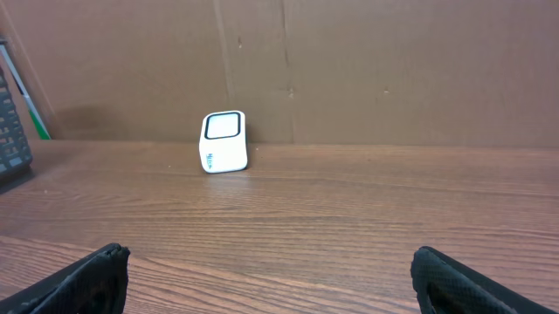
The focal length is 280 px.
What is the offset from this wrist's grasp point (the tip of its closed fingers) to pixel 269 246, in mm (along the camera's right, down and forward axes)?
(-9, 81, 267)

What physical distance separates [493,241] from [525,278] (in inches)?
2.08

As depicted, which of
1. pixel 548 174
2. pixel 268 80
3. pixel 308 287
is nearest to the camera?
pixel 308 287

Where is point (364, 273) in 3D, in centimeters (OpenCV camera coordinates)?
(9.6, 12.9, 30.9)

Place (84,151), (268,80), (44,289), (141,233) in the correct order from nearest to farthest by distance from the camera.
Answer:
1. (44,289)
2. (141,233)
3. (268,80)
4. (84,151)

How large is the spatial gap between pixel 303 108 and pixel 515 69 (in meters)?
0.379

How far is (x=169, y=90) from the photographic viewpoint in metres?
0.701

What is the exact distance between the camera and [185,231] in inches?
15.92

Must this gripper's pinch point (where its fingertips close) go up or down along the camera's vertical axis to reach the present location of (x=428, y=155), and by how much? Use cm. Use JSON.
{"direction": "up", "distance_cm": 3.5}

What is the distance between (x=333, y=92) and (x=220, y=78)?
256 mm

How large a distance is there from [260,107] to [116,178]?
13.39 inches

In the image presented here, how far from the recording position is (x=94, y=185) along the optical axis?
565mm

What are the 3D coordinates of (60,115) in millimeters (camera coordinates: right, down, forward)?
(-666, -124, 864)

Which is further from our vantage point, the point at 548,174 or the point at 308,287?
the point at 548,174

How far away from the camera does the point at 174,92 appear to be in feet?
2.293

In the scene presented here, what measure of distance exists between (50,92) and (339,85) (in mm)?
844

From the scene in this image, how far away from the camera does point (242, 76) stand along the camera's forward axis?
62.5cm

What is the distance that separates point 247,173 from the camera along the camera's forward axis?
54.5 cm

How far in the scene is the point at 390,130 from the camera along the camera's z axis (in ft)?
1.915

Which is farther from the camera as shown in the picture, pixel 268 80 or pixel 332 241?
pixel 268 80

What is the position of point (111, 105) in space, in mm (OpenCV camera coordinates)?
(-461, -139, 783)

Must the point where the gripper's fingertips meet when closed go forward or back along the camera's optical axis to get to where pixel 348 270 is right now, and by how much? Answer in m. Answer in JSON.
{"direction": "forward", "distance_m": 0.219}

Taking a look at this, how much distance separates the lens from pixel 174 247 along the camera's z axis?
14.89 inches

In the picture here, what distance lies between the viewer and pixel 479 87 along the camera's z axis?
0.505 m

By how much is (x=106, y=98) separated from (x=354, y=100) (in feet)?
2.159

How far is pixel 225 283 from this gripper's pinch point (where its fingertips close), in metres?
0.253

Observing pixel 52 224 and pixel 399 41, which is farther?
pixel 399 41
